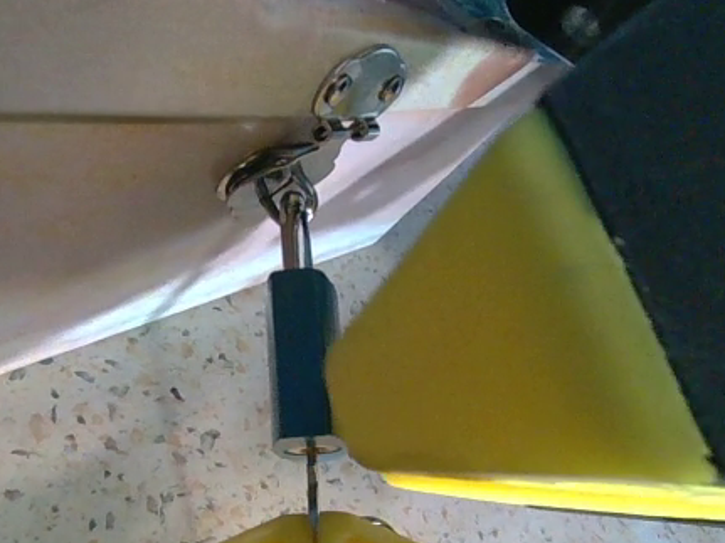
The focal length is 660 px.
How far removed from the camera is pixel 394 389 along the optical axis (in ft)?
0.226

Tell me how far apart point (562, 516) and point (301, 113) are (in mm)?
168

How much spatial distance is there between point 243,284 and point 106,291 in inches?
2.38

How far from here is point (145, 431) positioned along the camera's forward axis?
12.7 cm

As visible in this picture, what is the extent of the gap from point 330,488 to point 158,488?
0.044 metres

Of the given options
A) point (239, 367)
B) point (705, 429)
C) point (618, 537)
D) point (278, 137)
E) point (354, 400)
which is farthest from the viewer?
point (618, 537)

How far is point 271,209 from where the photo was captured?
0.100 metres

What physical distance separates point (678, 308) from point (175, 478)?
0.335 ft

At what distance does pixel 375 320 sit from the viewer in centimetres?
7.1

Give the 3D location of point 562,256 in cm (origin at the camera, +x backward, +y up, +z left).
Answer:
(-5.6, 0.1, -1.7)

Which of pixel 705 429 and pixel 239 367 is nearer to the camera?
pixel 705 429

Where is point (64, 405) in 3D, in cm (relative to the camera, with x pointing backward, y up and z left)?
(-11.9, -2.5, 5.7)

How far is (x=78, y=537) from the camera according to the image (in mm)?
106

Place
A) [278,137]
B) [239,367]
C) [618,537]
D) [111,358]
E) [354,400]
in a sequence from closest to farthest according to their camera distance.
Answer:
1. [354,400]
2. [278,137]
3. [111,358]
4. [239,367]
5. [618,537]

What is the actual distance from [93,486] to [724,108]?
0.360 ft

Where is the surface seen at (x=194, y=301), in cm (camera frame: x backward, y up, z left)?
(-15.0, -0.7, 3.9)

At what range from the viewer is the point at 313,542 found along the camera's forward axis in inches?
3.11

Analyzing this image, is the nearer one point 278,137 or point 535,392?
point 535,392

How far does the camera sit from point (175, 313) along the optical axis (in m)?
0.151

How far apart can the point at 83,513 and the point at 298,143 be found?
74mm

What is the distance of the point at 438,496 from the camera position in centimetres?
17.4

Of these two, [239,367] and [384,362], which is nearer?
[384,362]

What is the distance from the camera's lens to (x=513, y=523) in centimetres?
18.9
